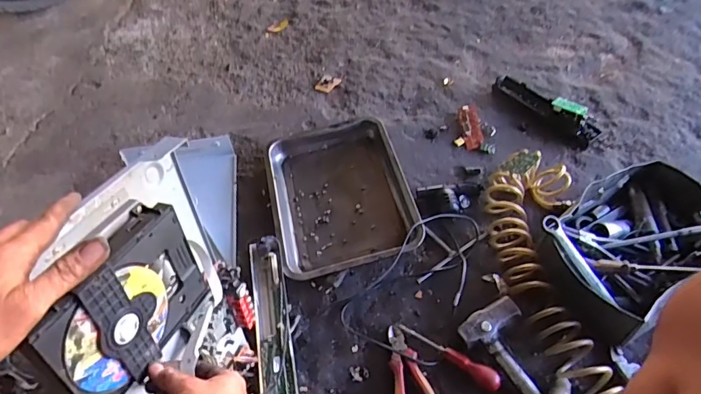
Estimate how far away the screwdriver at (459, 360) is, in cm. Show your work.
Edges: (398, 323), (494, 392)
True span parallel to the image plane ≈ 18.9 cm
Span in the image = √((494 − 398)² + (392 − 323)²) = 118 px
Focal length ≈ 460 px
Distance from the camera = focal length × true span / span in the image = 460 × 18.9 / 118 = 73.7 cm
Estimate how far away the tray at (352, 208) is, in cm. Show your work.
Edges: (273, 219), (408, 184)
True span parallel to the image plane ≈ 28.2 cm
Span in the image = √((408 − 273)² + (219 − 184)²) = 139 px
Distance from the camera = focal length × true span / span in the image = 460 × 28.2 / 139 = 93.3 cm
